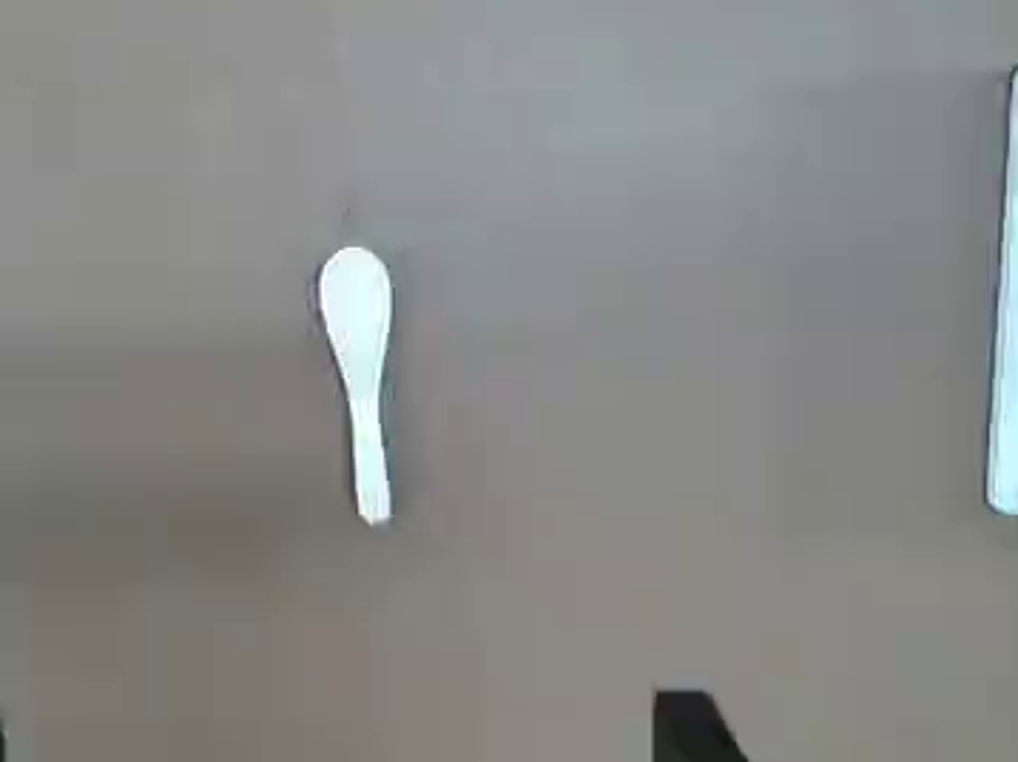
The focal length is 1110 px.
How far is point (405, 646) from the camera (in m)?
0.600
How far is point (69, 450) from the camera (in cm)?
59.1
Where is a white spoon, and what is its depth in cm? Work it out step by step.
Position in the image: (354, 280)
Opposite edges: (355, 248), (355, 473)
Size in the image = 473 - 248 = 225 px
Physical size ~ 12.0 cm
Depth = focal length * physical size / size in the image = 1110 * 12.0 / 225 = 59.2 cm
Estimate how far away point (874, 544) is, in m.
0.590
